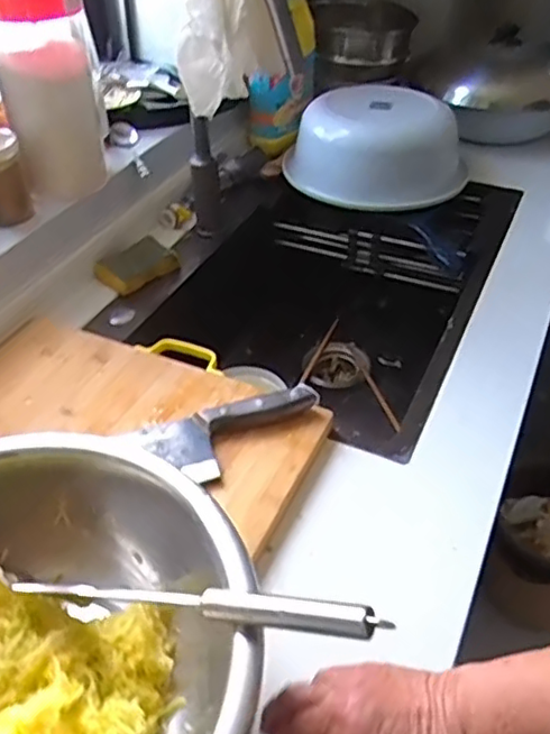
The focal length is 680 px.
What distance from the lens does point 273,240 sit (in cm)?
112.3

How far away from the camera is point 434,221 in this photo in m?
1.094

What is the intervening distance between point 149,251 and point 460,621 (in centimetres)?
66.0

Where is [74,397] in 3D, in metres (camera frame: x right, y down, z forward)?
(-0.219, 0.034, 0.743)

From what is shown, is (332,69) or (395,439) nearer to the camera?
(395,439)

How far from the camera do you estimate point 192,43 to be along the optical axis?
2.511 ft

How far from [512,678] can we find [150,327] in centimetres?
83.7

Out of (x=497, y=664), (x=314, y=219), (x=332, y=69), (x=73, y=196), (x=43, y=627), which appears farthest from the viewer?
(x=332, y=69)

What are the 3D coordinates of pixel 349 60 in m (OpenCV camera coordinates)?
(0.141, -0.581, 1.268)

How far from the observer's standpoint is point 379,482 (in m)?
0.675

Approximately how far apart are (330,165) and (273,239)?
152 mm

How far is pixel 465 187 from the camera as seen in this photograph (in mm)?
1178

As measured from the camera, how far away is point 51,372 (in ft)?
2.555

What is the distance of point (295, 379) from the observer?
45.98 inches

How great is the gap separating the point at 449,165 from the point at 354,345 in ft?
1.129

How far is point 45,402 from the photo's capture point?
0.742m

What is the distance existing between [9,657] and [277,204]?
2.671 feet

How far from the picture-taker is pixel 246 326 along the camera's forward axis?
1.151 meters

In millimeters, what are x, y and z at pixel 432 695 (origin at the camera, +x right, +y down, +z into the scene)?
(97, 202, 423)

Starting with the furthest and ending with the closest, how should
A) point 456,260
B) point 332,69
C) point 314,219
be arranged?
1. point 332,69
2. point 314,219
3. point 456,260

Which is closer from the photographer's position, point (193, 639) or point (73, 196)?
point (193, 639)

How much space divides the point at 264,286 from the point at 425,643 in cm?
70.8

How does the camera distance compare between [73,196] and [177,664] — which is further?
[73,196]
